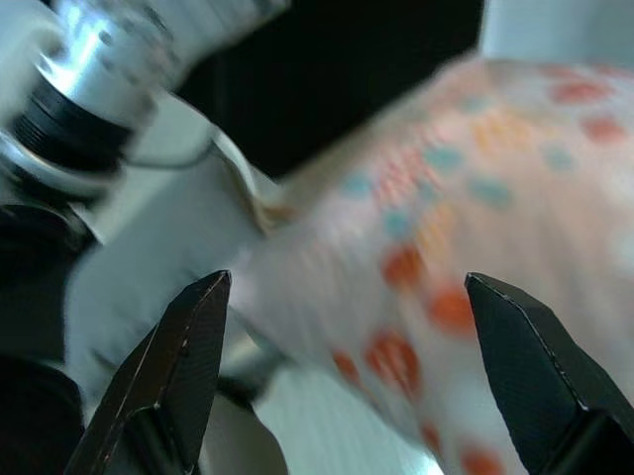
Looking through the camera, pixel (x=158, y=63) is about 19.5 centimeters away.
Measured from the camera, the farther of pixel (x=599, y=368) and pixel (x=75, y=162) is pixel (x=75, y=162).
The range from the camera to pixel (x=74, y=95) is 19.4 centimeters.
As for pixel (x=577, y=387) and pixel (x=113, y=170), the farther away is pixel (x=113, y=170).
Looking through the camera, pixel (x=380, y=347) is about 22.3 centimeters away.
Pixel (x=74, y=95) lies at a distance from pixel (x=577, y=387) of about 22.5 centimeters.
